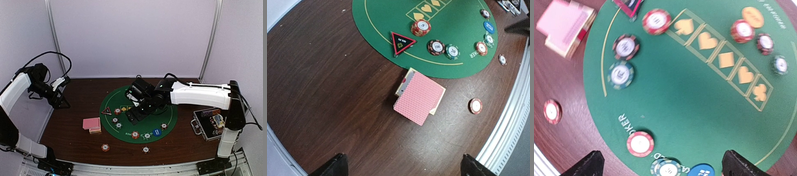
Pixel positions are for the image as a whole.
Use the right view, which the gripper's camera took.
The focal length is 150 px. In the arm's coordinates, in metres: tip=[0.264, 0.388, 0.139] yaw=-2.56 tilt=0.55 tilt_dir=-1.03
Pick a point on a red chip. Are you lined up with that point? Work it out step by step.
Red chip: at (640, 143)
Spot straight below the gripper: (661, 130)
Error right in the picture ≈ -0.032 m
Error up in the picture ≈ -0.017 m
Picture right, in the arm's axes = (cos(yaw), sin(yaw)) = (cos(-2.56), sin(-2.56)) = (-0.836, -0.549)
Picture up, in the arm's axes = (-sin(yaw), cos(yaw)) = (0.549, -0.836)
Move = error right * picture right + error up * picture up = -0.032 * (-0.836, -0.549) + (-0.017) * (0.549, -0.836) = (0.017, 0.032) m
Goal = tip + move = (0.264, 0.388) + (0.017, 0.032) = (0.281, 0.420) m
Distance to move = sqrt(0.017^2 + 0.032^2) = 0.036 m
Lined up (within 0.02 m)? 0.036 >= 0.02, so no
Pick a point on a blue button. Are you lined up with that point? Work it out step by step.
Blue button: at (700, 175)
Spot straight below the gripper: (661, 130)
Error right in the picture ≈ 0.063 m
Error up in the picture ≈ -0.084 m
Picture right, in the arm's axes = (cos(yaw), sin(yaw)) = (cos(-2.56), sin(-2.56)) = (-0.836, -0.549)
Picture up, in the arm's axes = (-sin(yaw), cos(yaw)) = (0.549, -0.836)
Move = error right * picture right + error up * picture up = 0.063 * (-0.836, -0.549) + (-0.084) * (0.549, -0.836) = (-0.099, 0.036) m
Goal = tip + move = (0.264, 0.388) + (-0.099, 0.036) = (0.165, 0.424) m
Distance to move = sqrt((-0.099)^2 + 0.036^2) = 0.105 m
Lined up (within 0.02 m)? 0.105 >= 0.02, so no
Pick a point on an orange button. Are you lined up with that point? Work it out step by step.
Orange button: at (752, 17)
Spot straight below the gripper: (661, 130)
Error right in the picture ≈ 0.190 m
Error up in the picture ≈ 0.205 m
Picture right, in the arm's axes = (cos(yaw), sin(yaw)) = (cos(-2.56), sin(-2.56)) = (-0.836, -0.549)
Picture up, in the arm's axes = (-sin(yaw), cos(yaw)) = (0.549, -0.836)
Move = error right * picture right + error up * picture up = 0.190 * (-0.836, -0.549) + 0.205 * (0.549, -0.836) = (-0.046, -0.276) m
Goal = tip + move = (0.264, 0.388) + (-0.046, -0.276) = (0.218, 0.112) m
Distance to move = sqrt((-0.046)^2 + (-0.276)^2) = 0.280 m
Lined up (within 0.02 m)? 0.280 >= 0.02, so no
